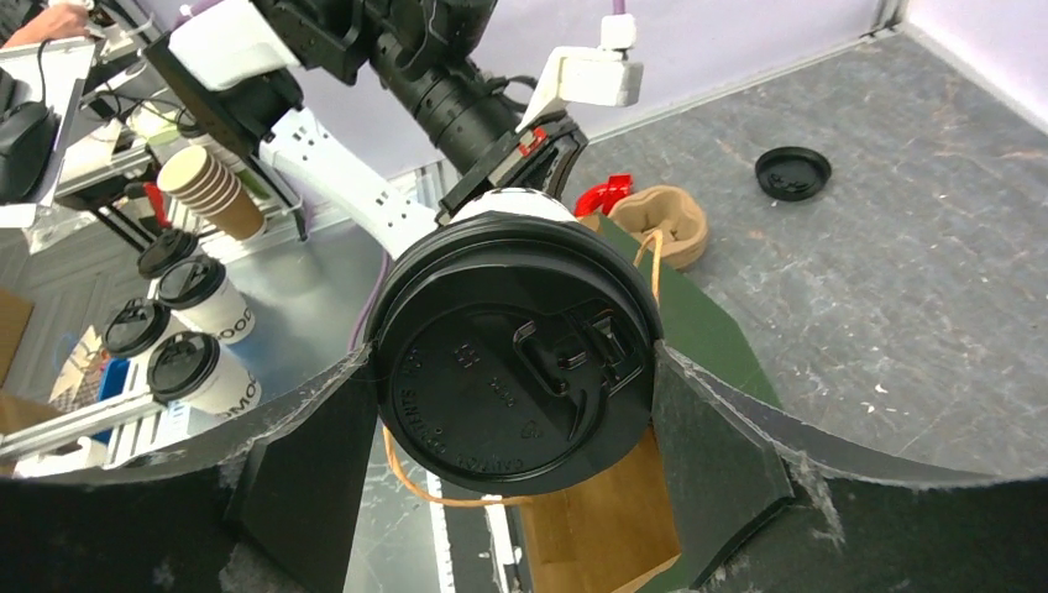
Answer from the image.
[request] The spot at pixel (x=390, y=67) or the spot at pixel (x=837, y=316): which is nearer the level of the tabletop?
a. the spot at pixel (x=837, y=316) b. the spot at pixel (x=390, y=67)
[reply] a
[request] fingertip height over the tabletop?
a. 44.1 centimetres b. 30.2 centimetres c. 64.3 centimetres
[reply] a
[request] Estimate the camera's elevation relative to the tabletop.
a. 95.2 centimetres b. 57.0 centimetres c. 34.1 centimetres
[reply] b
